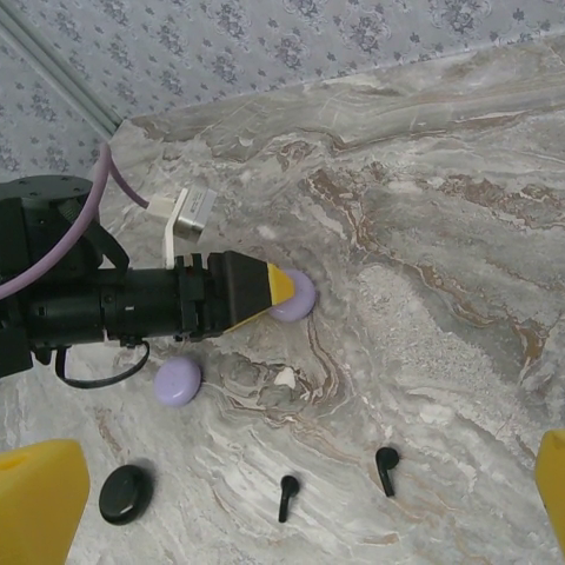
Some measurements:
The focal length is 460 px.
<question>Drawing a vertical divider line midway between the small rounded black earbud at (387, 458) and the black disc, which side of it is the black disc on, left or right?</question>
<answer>Left.</answer>
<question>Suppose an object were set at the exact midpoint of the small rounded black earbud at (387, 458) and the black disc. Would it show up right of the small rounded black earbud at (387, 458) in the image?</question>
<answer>No.</answer>
